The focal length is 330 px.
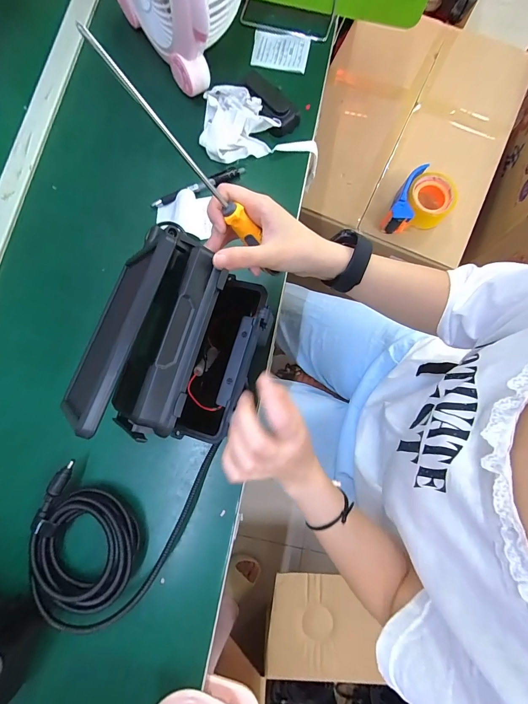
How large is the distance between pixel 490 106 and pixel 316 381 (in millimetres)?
804

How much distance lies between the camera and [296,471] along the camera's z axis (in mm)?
329

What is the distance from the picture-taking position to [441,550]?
27.1cm

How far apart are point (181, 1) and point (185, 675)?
786mm

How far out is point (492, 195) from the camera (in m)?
0.807

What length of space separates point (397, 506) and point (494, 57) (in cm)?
98.3

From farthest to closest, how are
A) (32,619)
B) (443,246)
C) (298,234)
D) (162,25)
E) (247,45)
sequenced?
1. (443,246)
2. (247,45)
3. (162,25)
4. (32,619)
5. (298,234)

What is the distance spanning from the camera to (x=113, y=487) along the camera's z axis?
1.357 ft

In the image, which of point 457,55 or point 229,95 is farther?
point 457,55

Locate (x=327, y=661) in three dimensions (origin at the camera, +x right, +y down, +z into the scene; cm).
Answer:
(14.3, 69.9, 73.6)

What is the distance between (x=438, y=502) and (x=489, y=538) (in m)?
0.061

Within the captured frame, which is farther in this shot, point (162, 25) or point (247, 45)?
point (247, 45)

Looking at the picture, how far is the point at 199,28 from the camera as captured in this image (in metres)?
0.407

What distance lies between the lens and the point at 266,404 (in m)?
0.275

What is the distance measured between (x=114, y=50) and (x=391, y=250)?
2.017 ft

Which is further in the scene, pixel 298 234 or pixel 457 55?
pixel 457 55

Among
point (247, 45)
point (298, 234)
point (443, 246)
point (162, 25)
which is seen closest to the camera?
point (298, 234)

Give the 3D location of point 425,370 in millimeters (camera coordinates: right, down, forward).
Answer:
(248, 28, 501)

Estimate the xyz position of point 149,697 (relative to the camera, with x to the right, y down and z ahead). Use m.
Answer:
(-0.129, 0.388, 0.365)

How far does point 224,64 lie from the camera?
1.636 ft

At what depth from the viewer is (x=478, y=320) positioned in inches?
14.42

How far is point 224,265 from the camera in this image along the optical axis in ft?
0.943

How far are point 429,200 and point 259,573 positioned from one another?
3.640 ft
